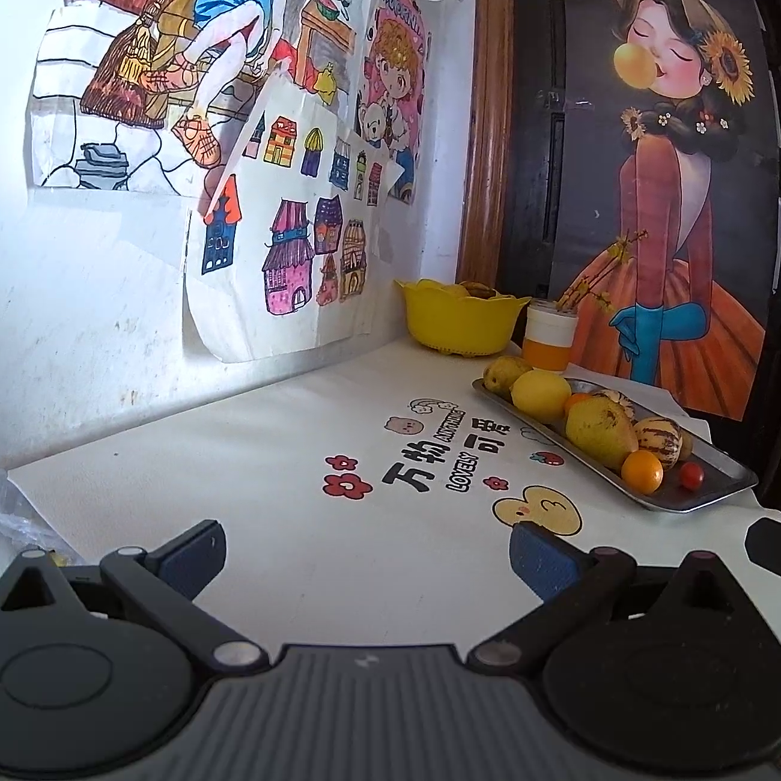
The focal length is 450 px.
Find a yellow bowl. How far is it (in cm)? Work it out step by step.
Location: (449, 321)
Edges: (406, 310), (512, 330)
Apparent span = √((512 - 406)² + (330 - 310)²) = 108 px
Physical span ≈ 16.7 cm
Distance from the camera = focal length · physical span / apparent span = 450 · 16.7 / 108 = 69.6 cm
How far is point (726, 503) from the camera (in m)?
0.29
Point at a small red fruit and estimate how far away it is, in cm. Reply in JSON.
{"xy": [692, 476], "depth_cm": 30.3}
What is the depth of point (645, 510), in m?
0.28
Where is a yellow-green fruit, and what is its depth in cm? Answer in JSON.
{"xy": [539, 394], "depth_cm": 41.1}
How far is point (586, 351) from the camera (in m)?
0.95
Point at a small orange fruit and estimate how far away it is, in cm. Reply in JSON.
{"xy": [642, 470], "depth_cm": 29.1}
